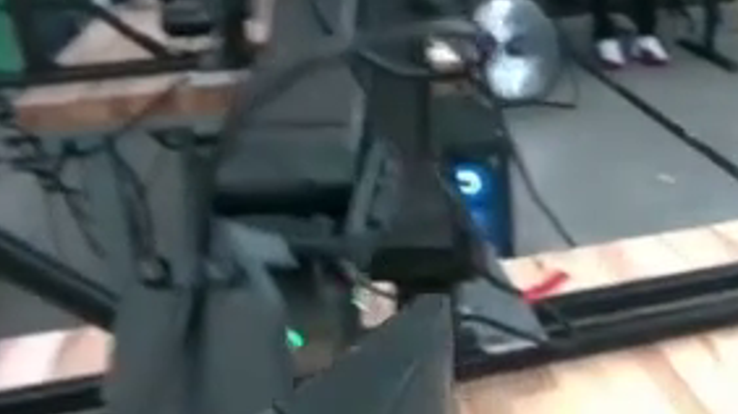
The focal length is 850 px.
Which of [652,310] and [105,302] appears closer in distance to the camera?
[105,302]

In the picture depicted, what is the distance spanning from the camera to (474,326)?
65.7cm

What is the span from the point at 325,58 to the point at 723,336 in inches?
17.41

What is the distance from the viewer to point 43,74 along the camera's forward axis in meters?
1.664

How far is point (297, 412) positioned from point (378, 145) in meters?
0.302

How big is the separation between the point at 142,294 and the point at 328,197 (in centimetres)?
8.8

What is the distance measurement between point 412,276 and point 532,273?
20.5 centimetres

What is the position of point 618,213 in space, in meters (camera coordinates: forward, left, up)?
(2.859, -0.864, -0.023)

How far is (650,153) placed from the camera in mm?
3354

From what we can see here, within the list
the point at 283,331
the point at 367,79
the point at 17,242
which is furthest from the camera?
the point at 17,242

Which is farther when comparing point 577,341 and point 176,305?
point 577,341

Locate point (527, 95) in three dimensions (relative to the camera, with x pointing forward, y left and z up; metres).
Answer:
(3.595, -0.680, 0.477)

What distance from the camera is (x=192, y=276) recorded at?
0.301 m

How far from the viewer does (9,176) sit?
69.05 inches

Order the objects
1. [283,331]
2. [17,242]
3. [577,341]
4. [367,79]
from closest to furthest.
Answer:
1. [283,331]
2. [367,79]
3. [17,242]
4. [577,341]

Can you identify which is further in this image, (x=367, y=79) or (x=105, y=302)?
(x=105, y=302)

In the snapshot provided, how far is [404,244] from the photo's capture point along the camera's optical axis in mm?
590

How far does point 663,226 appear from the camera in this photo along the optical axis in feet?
8.959

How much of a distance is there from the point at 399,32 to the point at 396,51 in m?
0.010

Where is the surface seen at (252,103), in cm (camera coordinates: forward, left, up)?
(39.2, 4.9, 4.6)

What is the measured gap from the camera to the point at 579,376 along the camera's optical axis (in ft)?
2.120

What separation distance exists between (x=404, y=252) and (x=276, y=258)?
284 millimetres

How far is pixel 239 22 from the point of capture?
1.617 meters
